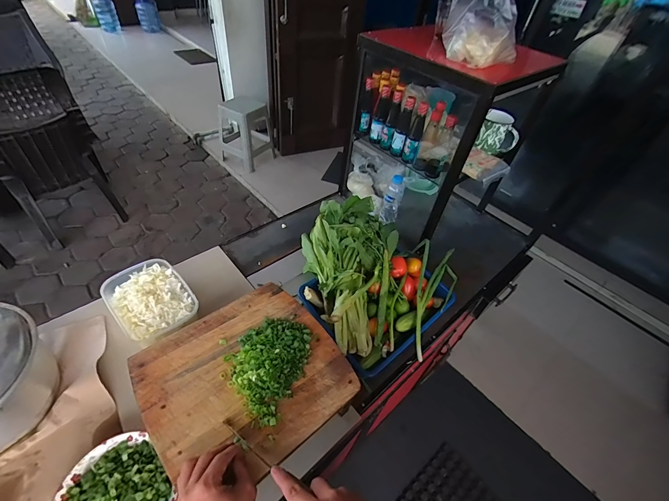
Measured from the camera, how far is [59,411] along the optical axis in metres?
0.575

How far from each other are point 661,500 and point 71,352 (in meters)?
2.233

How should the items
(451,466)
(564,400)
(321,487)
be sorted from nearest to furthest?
(321,487) → (451,466) → (564,400)

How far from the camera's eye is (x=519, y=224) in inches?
97.69

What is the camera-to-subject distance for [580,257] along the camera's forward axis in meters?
2.294

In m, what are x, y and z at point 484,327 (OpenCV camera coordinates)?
(0.866, 0.442, 1.807)

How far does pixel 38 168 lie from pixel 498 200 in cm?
306.3

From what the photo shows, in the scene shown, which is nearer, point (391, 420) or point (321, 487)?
point (321, 487)

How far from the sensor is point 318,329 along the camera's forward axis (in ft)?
1.944

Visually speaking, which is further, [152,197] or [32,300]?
[152,197]

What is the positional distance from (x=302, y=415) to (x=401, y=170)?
0.854 m

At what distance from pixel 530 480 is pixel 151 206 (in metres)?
2.755

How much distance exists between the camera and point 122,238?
83.14 inches

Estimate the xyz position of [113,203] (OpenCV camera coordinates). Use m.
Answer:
(-1.519, -0.322, 2.152)

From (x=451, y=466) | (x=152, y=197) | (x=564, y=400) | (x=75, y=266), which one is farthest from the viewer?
(x=152, y=197)

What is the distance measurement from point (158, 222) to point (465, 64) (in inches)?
86.96

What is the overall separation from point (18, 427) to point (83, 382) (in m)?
0.100

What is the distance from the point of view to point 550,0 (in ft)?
5.372

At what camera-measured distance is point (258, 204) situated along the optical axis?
2.472m

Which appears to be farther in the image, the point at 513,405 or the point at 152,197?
the point at 152,197

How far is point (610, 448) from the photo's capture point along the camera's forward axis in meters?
1.497

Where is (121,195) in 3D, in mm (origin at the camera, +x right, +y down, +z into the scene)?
(-1599, -413, 2353)

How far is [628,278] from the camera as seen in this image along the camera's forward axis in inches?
85.42
